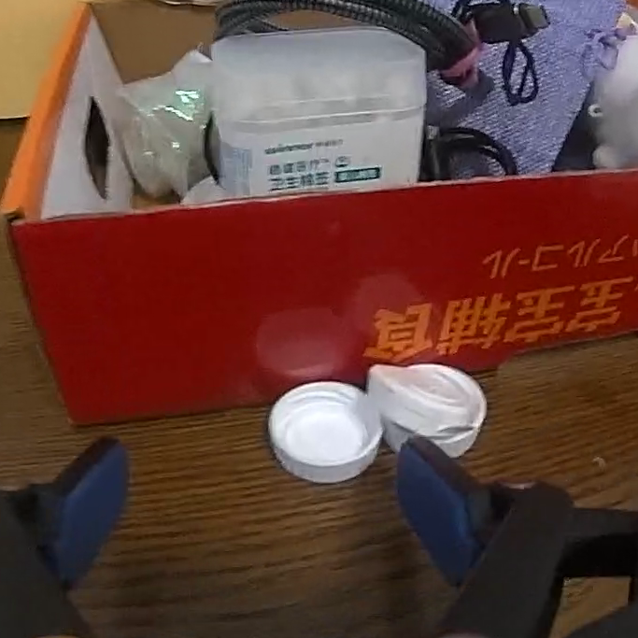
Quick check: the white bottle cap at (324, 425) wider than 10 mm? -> yep
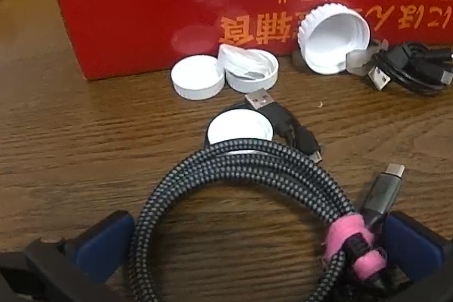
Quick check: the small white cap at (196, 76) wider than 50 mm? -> nope
